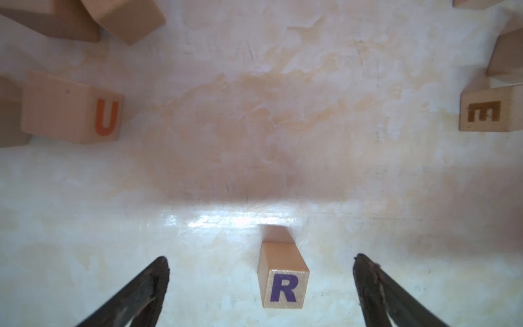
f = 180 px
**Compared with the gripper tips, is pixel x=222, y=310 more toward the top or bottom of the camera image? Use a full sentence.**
Pixel x=222, y=310 is nearer the bottom of the camera image than the gripper tips.

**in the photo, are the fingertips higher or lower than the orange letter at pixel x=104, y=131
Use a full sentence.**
The fingertips are lower in the photo.

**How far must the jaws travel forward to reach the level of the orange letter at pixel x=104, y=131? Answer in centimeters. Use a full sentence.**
Only counting the approach direction, the orange letter at pixel x=104, y=131 is forward of the fingertip plane by 4.2 centimeters.

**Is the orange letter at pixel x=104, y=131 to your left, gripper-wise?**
yes

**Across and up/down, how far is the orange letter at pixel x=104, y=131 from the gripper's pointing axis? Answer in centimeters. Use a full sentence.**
The alignment correction needed for the orange letter at pixel x=104, y=131 in the gripper's frame is 9.1 centimeters to the left and 5.4 centimeters up.

